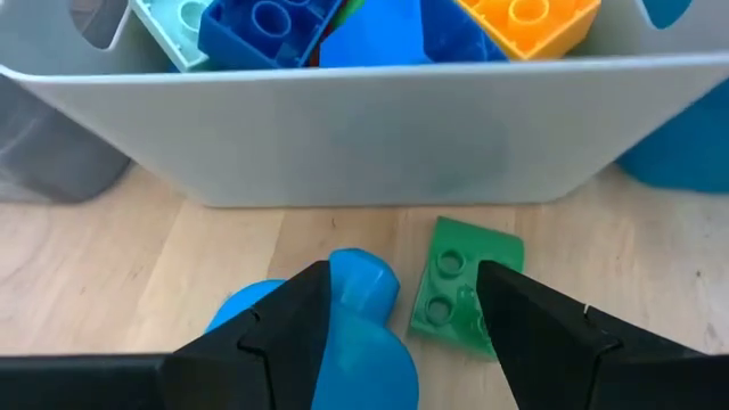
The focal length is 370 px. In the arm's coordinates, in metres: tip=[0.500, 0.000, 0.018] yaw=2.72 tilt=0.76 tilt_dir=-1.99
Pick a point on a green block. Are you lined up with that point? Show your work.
Green block: pixel (463, 289)
Spot straight below the gripper: (397, 284)
Error right in the image ≈ 0.020 m
Error up in the image ≈ -0.003 m
Image right, in the arm's axes = (cos(yaw), sin(yaw)) = (cos(2.72), sin(2.72)) = (-0.912, 0.409)
Image up, in the arm's axes = (-sin(yaw), cos(yaw)) = (-0.409, -0.912)
Move = error right × image right + error up × image up = 0.020 × (-0.912, 0.409) + (-0.003) × (-0.409, -0.912) = (-0.017, 0.011) m
New position = tip + move = (0.500, 0.000) + (-0.017, 0.011) = (0.483, 0.011) m
Length of the move = √((-0.017)² + 0.011²) = 0.02025 m
Lined up (within 0.02 m)? 0.02025 ≥ 0.02, so no
